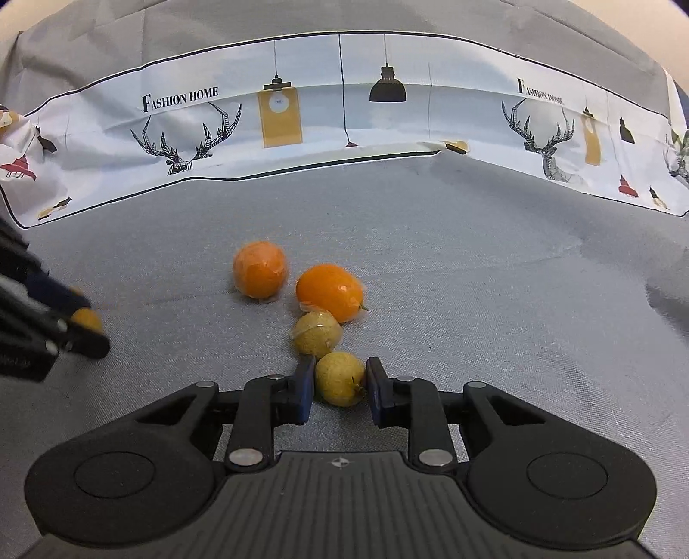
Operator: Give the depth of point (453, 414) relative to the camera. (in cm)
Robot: 8.9 cm
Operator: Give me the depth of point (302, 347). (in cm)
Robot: 16.7 cm
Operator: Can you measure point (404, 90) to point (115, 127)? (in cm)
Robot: 46.8 cm
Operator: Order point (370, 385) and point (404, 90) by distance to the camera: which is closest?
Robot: Point (370, 385)
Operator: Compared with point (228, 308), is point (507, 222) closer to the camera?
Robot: Nope
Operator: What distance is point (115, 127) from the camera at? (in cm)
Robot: 37.9 cm
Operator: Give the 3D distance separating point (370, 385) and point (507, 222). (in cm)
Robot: 25.5 cm
